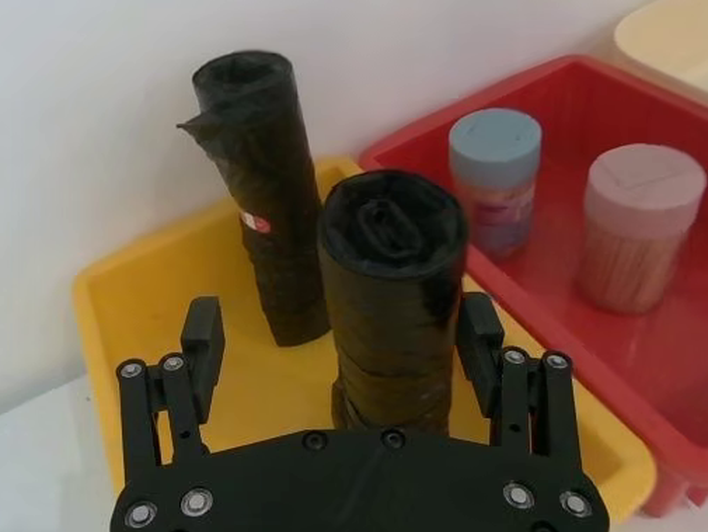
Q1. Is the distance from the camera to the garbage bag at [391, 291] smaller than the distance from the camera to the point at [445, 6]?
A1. yes

